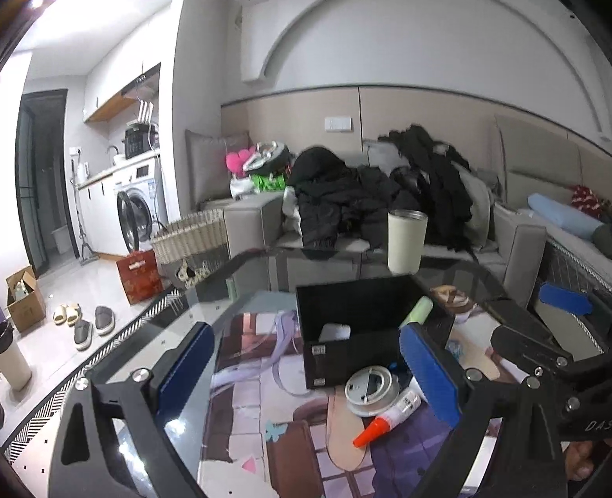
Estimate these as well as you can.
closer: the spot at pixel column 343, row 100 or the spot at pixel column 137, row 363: the spot at pixel column 137, row 363
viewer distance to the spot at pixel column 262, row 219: 912 mm
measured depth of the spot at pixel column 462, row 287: 425 mm
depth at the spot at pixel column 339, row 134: 1404 mm
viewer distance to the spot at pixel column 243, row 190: 1345 mm
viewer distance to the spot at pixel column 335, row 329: 327 mm
